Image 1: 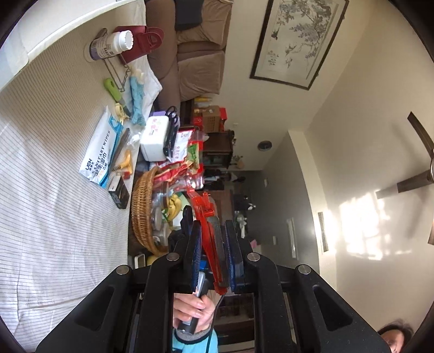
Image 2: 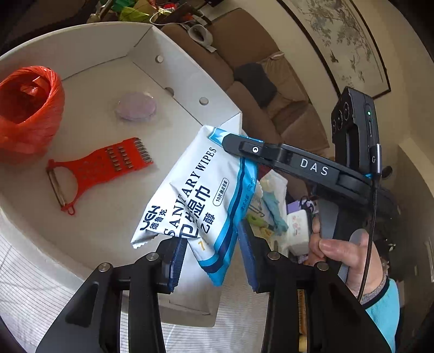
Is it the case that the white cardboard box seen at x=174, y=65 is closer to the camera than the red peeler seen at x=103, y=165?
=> Nope
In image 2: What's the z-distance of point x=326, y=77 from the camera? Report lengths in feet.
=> 4.1 feet
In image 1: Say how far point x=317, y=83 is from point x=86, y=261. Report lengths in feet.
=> 9.7 feet
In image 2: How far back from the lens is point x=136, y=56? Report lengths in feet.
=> 0.9 feet
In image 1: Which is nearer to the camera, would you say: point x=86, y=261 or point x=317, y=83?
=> Point x=86, y=261
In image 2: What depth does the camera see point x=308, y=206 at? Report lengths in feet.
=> 2.2 feet
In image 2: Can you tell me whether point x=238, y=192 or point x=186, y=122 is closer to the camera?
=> Point x=238, y=192
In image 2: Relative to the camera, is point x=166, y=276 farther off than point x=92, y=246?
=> Nope
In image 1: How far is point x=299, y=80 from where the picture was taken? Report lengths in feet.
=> 6.1 feet
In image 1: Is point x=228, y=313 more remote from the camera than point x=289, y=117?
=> Yep
